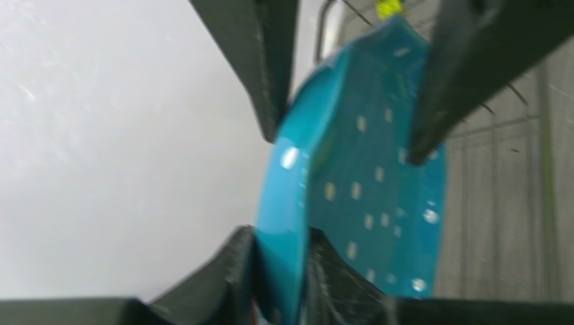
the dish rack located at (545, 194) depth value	349 millimeters
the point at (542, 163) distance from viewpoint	365 millimeters
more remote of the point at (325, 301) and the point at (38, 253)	the point at (38, 253)
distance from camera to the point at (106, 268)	512 millimeters
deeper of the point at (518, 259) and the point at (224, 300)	the point at (518, 259)
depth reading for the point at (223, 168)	608 millimeters
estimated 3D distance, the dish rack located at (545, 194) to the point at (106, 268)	503 millimeters
